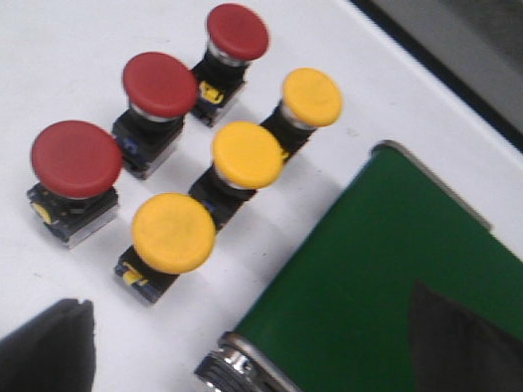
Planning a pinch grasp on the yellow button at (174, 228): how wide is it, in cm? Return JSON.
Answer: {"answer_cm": 3.7}
